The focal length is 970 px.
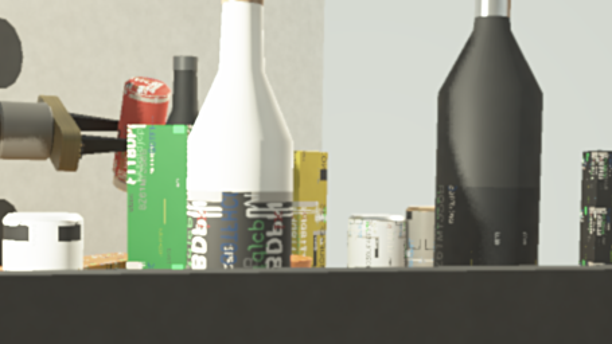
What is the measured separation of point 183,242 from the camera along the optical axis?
101.6 cm

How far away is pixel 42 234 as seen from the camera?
83.0 centimetres

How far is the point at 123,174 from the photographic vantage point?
4.363 feet

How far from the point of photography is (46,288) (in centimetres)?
41.1

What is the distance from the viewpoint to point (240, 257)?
0.674 m

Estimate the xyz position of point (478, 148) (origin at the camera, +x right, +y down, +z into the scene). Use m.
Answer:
(0.137, -0.019, 0.766)

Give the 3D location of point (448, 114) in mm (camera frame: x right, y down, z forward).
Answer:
(116, -46, 784)

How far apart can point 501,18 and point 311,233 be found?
0.502 meters

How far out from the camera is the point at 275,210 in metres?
0.685

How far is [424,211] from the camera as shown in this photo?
1214 millimetres

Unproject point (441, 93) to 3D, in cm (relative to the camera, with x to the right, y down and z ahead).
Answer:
(11.2, -6.5, 79.5)

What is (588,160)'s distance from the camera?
1112mm

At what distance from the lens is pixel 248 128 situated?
678 mm
